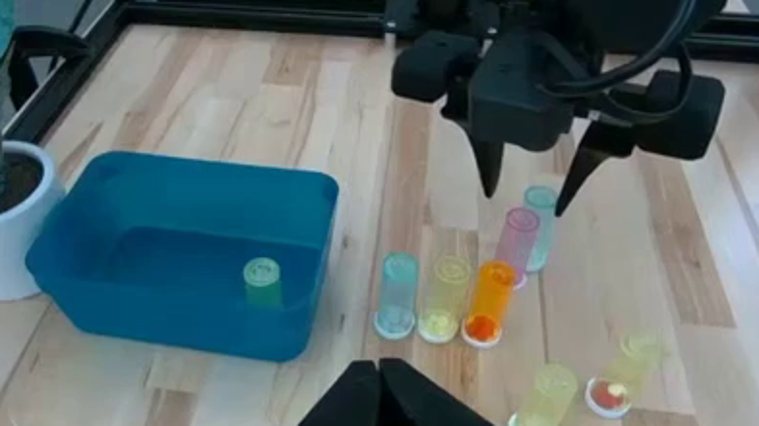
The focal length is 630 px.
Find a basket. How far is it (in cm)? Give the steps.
Location: (196, 254)
Opposite edges: (164, 343), (193, 159)
Apparent size = sqrt((193 - 164)**2 + (343 - 159)**2) = 186 px
Physical size ~ 13.5 cm
Distance from the camera = focal length * physical size / apparent size = 630 * 13.5 / 186 = 45.7 cm
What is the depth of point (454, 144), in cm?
56.9
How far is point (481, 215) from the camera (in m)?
0.506
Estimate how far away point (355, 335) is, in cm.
42.8
